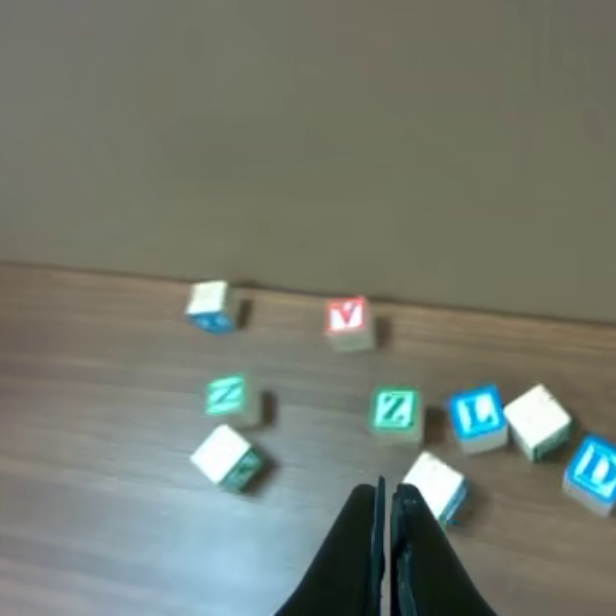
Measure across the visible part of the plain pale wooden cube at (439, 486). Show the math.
Real span ≈ 3.8 cm
Edges: (416, 459), (458, 507)
Apparent span = √((458 − 416)² + (507 − 459)²) = 64 px
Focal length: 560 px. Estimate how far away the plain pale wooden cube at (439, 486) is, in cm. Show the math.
Depth = focal length × real span ÷ apparent span = 560 × 3.8 ÷ 64 = 33.2 cm
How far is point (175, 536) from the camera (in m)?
0.381
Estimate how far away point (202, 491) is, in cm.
39.6
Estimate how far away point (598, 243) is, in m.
0.340
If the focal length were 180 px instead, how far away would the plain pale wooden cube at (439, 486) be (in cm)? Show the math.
Depth = focal length × real span ÷ apparent span = 180 × 3.8 ÷ 64 = 10.7 cm
